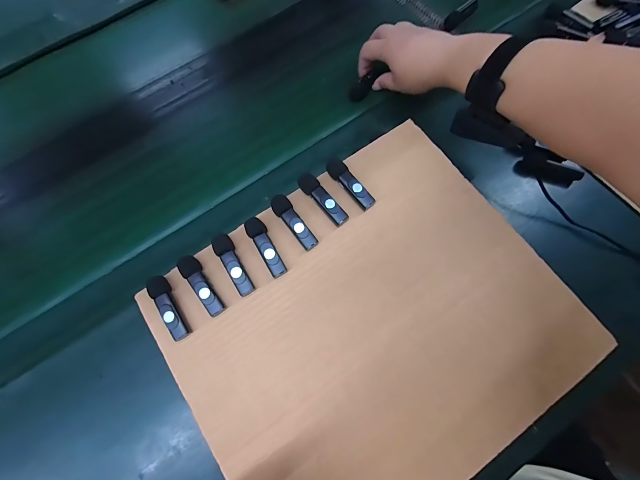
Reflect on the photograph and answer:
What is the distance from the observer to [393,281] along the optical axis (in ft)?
0.964

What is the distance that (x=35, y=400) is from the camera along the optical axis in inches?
12.70

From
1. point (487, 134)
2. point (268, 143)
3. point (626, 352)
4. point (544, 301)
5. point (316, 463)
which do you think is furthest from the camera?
point (626, 352)

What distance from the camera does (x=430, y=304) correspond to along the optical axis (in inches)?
11.30

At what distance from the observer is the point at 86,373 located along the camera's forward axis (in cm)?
33.1

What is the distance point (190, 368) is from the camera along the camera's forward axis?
277 mm

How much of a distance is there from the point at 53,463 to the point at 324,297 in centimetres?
32.9

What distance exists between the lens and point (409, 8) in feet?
1.548

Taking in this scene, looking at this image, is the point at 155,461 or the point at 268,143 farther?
the point at 268,143

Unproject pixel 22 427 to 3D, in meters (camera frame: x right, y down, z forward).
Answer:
(-0.311, 0.196, 0.316)

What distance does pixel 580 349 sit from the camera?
0.906 ft

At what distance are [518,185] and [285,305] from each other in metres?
0.320

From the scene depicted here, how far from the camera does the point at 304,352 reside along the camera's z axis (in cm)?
27.9

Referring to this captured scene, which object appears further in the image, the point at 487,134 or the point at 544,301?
the point at 487,134

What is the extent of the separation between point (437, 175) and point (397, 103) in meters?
0.139

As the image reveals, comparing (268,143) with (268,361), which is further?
(268,143)

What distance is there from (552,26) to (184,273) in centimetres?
56.7

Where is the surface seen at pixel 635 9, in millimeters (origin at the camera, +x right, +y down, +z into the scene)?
(449, -328, 430)

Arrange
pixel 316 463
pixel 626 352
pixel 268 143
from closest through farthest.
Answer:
pixel 316 463
pixel 268 143
pixel 626 352

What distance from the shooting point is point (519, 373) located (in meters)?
0.266

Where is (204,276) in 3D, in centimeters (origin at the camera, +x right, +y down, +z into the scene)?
(-11.3, 3.6, 29.6)

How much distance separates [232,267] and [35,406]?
0.880ft

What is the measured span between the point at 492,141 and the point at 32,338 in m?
0.549
